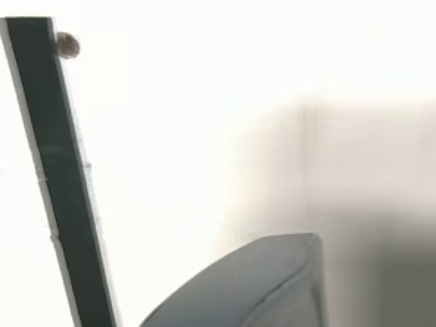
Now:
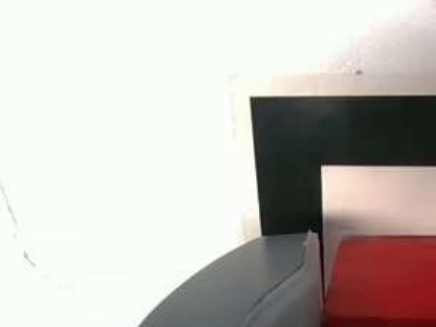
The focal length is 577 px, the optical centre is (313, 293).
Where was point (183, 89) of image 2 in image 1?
out of view
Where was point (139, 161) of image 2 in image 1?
[419, 168]
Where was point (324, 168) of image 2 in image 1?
out of view
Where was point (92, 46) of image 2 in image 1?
[407, 90]
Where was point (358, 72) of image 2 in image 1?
out of view
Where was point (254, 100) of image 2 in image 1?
out of view
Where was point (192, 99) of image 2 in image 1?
out of view
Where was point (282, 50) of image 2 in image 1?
out of view
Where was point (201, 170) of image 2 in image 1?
out of view
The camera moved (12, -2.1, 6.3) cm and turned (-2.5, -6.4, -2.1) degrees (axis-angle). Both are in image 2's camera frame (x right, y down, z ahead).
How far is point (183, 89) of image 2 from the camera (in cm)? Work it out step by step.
Same point in image 1: out of view, so can't triangulate
Estimated depth: about 15.0 cm
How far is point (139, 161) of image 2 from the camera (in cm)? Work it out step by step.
Same point in image 1: (419, 168)
Lens distortion: small
Corrected for the turn = (419, 168) rotated by (2.5, 6.4, 2.1) degrees = (494, 143)
Shift in x = 494 - 139 = 355 px
Pixels from centre = 494 - 313 = 181 px
Depth = (focal length * move right - pixels from centre * move ahead) / shift = (577 * 12 - 181 * 6.3) / 355 = (6924 - 1140.3) / 355 = 5783.7 / 355 = 16.3 cm
